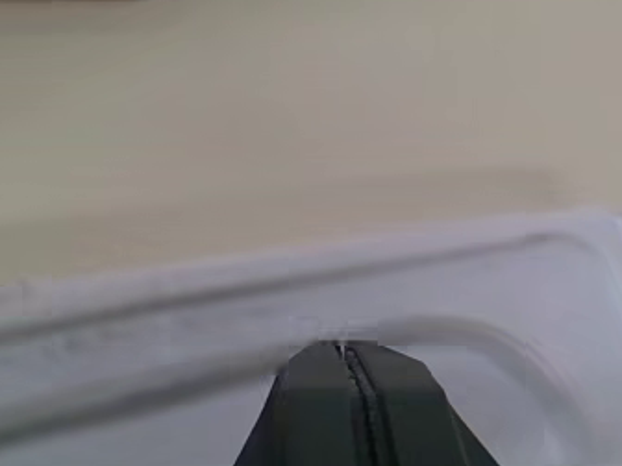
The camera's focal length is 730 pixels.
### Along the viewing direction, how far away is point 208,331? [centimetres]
10.9 centimetres

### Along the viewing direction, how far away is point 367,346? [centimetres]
9.0 centimetres

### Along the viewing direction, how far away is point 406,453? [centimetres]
6.6 centimetres

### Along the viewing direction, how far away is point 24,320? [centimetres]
10.2 centimetres

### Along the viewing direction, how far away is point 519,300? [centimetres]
13.2 centimetres

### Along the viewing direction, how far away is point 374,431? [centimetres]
7.0 centimetres

